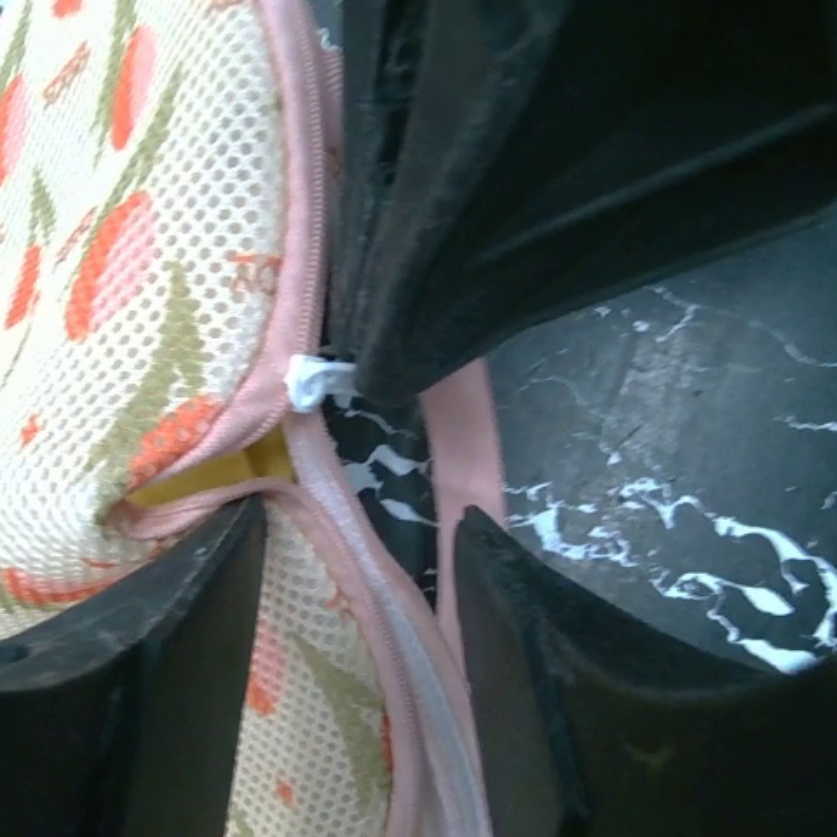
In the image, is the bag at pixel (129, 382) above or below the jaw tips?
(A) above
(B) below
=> A
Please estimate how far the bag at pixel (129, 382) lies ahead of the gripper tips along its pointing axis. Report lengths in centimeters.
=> 0.7 cm
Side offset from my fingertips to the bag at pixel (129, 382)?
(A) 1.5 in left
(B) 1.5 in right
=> A
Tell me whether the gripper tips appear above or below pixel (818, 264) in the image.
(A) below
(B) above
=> A
